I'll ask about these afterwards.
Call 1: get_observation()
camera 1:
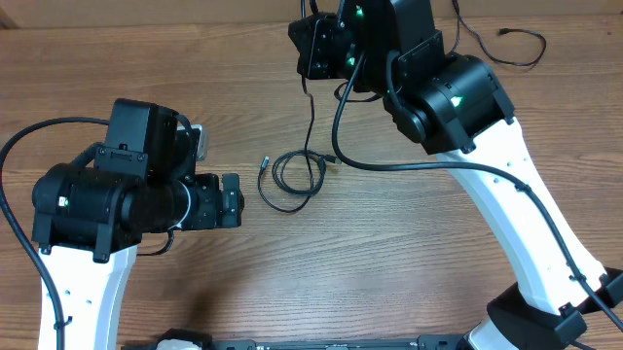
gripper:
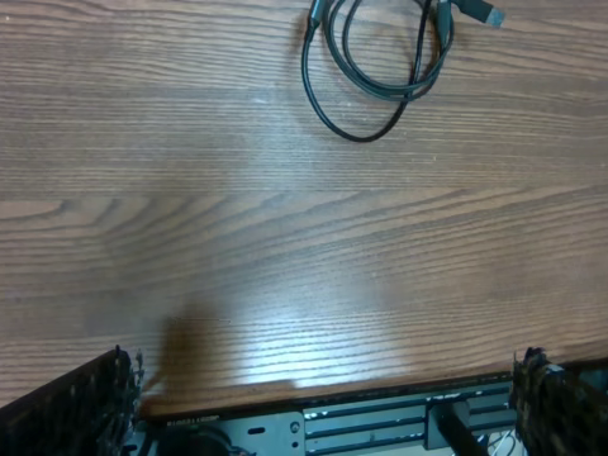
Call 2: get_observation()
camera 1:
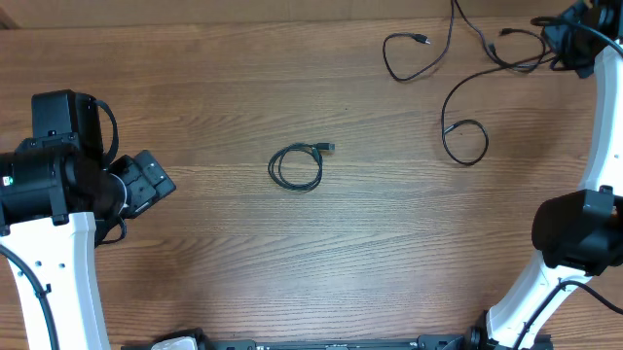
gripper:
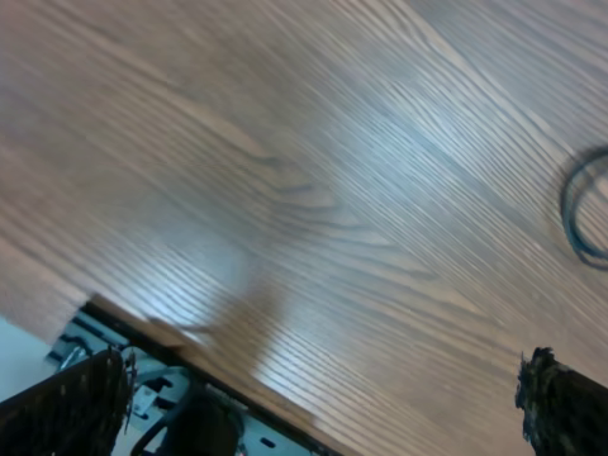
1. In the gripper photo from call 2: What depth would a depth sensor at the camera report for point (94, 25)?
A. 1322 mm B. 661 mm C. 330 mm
C.
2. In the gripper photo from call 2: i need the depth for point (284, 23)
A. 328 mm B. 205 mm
A.
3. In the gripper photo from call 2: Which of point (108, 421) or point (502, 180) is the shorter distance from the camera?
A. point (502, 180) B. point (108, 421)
B.
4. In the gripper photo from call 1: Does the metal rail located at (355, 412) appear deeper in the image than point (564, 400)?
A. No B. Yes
B.
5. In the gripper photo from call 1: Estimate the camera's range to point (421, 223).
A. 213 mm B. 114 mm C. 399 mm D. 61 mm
C.
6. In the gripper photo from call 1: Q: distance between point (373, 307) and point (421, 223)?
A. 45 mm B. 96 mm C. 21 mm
B.
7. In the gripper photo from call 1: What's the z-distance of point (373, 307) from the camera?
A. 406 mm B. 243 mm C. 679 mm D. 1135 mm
A.
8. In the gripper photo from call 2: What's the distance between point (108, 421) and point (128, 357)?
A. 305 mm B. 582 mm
A.
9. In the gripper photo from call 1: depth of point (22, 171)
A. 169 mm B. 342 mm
B.
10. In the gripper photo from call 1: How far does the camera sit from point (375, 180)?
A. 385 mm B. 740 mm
A.
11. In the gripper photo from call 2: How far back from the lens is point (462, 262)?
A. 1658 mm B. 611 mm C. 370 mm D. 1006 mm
C.
